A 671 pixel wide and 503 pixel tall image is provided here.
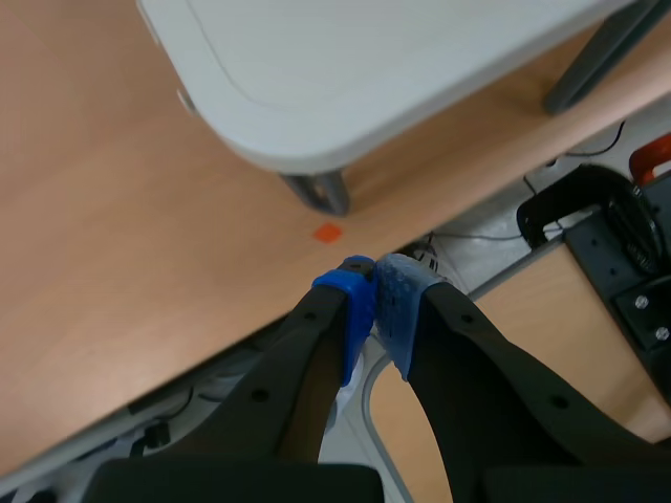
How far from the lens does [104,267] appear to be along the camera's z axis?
0.446 meters

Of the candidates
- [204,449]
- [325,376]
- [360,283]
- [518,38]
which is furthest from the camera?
[518,38]

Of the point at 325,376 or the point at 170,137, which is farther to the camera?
the point at 170,137

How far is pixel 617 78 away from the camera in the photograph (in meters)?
0.396

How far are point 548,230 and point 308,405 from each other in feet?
1.560

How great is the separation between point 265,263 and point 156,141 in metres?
0.187

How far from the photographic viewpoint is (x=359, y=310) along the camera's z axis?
0.115 meters

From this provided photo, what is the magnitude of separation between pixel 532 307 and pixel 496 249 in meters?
0.640

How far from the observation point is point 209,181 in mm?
441

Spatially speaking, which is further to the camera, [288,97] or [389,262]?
[288,97]

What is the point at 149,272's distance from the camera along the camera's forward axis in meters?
0.440

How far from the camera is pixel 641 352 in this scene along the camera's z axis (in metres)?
0.353

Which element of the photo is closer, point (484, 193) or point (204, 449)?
point (204, 449)

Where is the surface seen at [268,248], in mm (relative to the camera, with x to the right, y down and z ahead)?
(-72, -12, 425)

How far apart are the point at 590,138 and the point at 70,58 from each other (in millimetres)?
579

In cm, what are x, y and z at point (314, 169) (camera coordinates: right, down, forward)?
(-1.3, -4.7, 21.3)

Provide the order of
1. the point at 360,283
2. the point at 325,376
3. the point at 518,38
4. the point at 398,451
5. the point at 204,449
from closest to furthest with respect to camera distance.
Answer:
the point at 204,449
the point at 325,376
the point at 360,283
the point at 518,38
the point at 398,451

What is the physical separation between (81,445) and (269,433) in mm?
749

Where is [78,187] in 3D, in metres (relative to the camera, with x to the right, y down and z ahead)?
(-0.293, -0.082, 0.459)

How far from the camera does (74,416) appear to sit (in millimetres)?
434

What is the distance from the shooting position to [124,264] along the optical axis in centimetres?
44.4

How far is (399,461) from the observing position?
37.8 centimetres

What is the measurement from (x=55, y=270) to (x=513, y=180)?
1.620 feet
